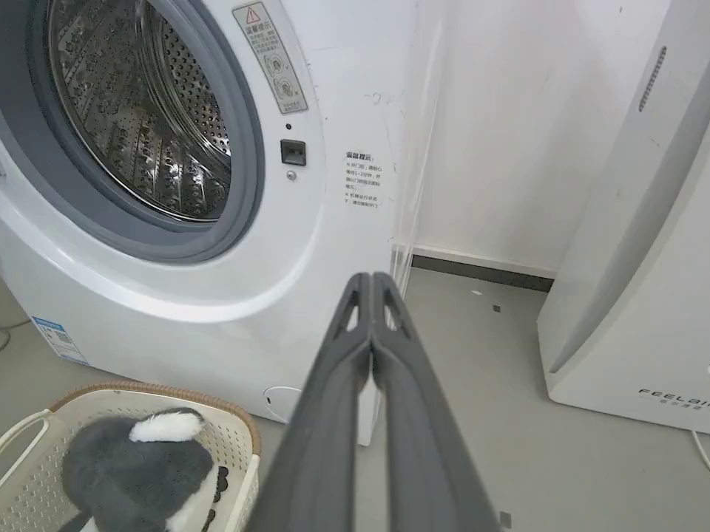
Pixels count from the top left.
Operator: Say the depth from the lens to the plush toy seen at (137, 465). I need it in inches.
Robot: 18.0
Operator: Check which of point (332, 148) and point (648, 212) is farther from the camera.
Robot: point (648, 212)
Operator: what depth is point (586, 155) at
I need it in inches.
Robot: 27.9
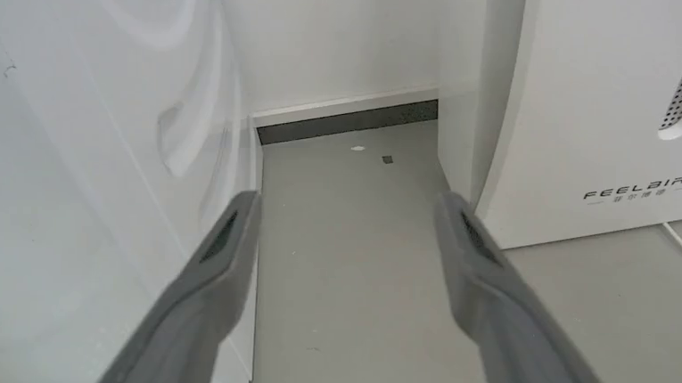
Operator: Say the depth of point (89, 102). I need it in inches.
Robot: 9.2
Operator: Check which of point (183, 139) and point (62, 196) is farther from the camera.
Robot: point (183, 139)
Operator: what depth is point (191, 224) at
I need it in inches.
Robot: 14.3
